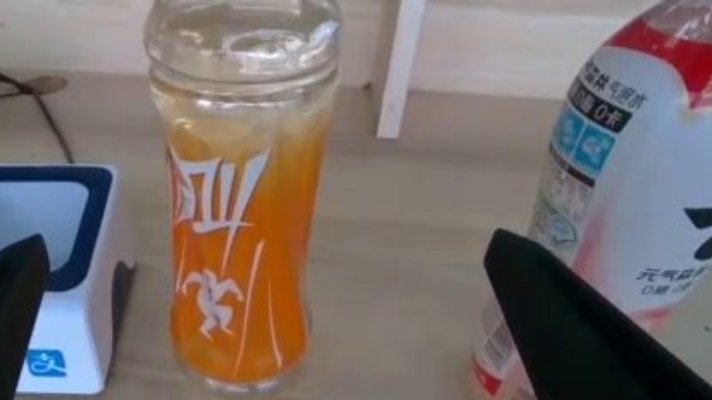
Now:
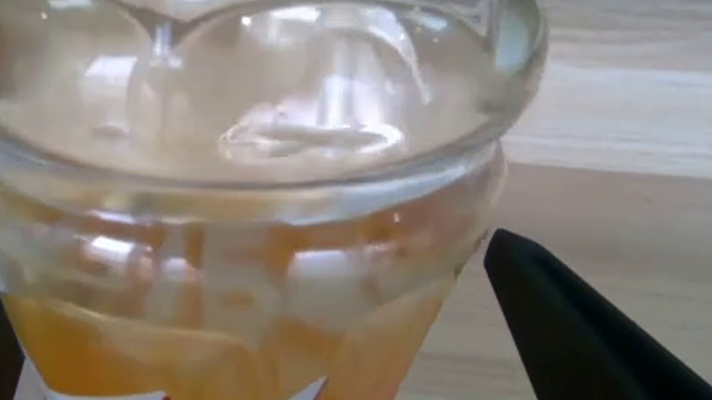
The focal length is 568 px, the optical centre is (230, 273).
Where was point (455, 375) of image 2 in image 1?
[391, 231]
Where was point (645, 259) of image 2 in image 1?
[543, 159]
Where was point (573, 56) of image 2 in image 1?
[505, 5]
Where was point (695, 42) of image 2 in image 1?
out of view
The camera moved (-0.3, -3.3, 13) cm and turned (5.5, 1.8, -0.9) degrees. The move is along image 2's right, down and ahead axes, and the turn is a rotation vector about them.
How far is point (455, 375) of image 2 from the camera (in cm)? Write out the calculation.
Match in image 1: (391, 231)
Lens distortion: small
Without the rotation = (391, 231) rotated by (-5.5, -1.8, 0.9) degrees = (372, 288)
Parallax in y = 288 - 375 = -87 px
Pixels from centre = 288 - 273 = 15 px
Depth = (focal length × move down - pixels from centre × move ahead) / parallax = (568 × (-3.3) - 15 × 13) / (-87) = (-1874.4 - 195) / (-87) = -2069.4 / (-87) = 23.8 cm
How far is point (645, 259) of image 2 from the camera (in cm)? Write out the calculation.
Match in image 1: (543, 159)
Lens distortion: small
Without the rotation = (543, 159) rotated by (-5.5, -1.8, 0.9) degrees = (517, 221)
Parallax in x = 517 - 645 = -128 px
Pixels from centre = 517 - 230 = 287 px
Depth = (focal length × move right - pixels from centre × move ahead) / parallax = (568 × (-0.3) - 287 × 13) / (-128) = (-170.4 - 3731) / (-128) = -3901.4 / (-128) = 30.5 cm
